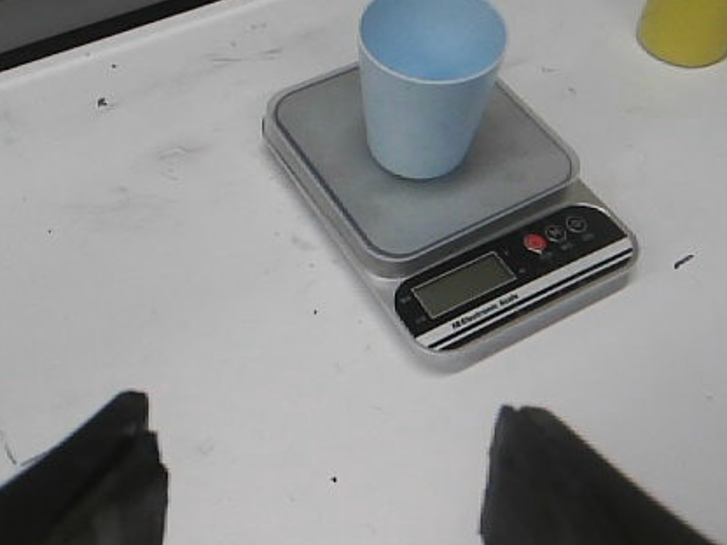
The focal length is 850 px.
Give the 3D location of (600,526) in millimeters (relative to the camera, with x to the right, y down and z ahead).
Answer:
(24, 26, 89)

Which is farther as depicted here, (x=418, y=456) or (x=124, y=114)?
(x=124, y=114)

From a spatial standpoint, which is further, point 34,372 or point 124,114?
point 124,114

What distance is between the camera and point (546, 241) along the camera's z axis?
0.476 m

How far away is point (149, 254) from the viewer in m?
0.487

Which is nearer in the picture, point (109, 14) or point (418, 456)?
point (418, 456)

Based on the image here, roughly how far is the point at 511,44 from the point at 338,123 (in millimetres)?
178

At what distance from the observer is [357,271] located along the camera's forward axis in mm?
485

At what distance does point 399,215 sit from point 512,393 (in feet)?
0.365

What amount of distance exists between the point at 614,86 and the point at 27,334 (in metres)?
0.406

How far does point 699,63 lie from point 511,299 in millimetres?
263

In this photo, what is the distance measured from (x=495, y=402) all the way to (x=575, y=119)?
0.728 feet

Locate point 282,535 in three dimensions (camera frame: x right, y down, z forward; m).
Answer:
(-0.037, 0.121, 0.396)

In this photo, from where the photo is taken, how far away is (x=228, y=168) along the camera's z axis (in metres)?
0.529

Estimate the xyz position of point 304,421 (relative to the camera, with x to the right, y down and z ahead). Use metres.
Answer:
(-0.029, 0.075, 0.430)

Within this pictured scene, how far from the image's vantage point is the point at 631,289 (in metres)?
0.487

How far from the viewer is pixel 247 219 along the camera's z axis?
1.659 feet

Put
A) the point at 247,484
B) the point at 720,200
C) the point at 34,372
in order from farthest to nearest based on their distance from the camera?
the point at 720,200 → the point at 34,372 → the point at 247,484

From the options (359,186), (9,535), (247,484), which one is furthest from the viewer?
(359,186)

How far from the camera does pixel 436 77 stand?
1.567ft

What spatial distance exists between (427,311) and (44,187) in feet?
0.808

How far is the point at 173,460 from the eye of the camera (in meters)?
0.414

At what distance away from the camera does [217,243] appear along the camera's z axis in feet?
1.622
